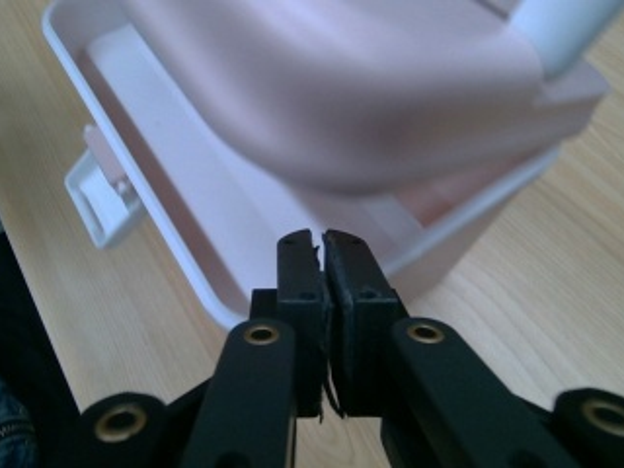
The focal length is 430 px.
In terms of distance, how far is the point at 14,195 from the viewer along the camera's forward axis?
1.018 ft

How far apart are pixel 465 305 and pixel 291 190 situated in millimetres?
150

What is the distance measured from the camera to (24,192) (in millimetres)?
312

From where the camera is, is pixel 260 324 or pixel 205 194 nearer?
pixel 260 324

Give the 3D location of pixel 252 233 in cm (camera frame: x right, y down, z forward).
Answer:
(-2.6, 0.0, 17.9)

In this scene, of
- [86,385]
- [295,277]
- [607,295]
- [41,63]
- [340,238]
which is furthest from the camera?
[41,63]

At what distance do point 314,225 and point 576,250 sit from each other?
0.680 ft

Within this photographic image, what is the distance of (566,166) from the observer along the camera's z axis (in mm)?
323

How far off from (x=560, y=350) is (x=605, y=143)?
6.72 inches

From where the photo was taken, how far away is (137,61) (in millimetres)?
225

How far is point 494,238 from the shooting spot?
11.64 inches

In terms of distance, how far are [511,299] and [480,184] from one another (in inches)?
5.30

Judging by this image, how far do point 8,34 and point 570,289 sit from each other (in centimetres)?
52.9

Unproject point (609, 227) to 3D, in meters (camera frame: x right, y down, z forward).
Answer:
(0.202, -0.005, 0.301)

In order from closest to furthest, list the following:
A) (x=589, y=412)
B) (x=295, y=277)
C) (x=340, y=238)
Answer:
(x=589, y=412) < (x=295, y=277) < (x=340, y=238)

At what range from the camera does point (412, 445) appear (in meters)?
0.066

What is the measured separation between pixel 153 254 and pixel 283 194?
14.3cm

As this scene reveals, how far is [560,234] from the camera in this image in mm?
298

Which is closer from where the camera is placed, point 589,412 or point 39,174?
point 589,412

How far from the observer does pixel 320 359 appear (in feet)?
0.258

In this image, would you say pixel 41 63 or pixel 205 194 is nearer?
pixel 205 194

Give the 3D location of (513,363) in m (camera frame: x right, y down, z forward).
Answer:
(0.119, 0.077, 0.259)

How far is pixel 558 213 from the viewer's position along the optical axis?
1.001ft
